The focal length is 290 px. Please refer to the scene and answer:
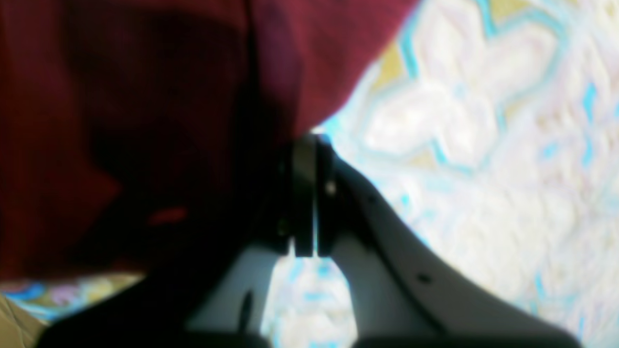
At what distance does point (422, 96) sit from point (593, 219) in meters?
0.176

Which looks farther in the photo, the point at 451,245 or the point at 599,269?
the point at 599,269

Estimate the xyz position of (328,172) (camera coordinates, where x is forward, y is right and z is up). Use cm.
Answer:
(9.3, 0.6, 0.0)

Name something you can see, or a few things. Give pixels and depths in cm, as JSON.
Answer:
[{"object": "shirt", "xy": [156, 87], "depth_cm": 9.6}, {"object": "tablecloth", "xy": [497, 140], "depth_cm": 14.0}]

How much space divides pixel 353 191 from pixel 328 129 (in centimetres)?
3.8

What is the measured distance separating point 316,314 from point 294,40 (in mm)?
144

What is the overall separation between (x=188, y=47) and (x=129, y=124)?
0.033 m

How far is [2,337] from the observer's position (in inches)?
4.86

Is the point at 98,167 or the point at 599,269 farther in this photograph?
the point at 599,269

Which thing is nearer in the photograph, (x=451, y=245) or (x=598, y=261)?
(x=451, y=245)

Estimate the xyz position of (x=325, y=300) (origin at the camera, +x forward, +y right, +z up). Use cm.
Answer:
(16.1, 0.9, -7.1)

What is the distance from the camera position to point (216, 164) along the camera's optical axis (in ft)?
0.349

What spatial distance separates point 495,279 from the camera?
0.654ft

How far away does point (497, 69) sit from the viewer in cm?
12.0

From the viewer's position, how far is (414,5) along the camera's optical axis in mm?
100

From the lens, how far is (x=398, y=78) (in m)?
0.112

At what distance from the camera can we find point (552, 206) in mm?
175

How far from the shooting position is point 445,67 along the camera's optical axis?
115 mm
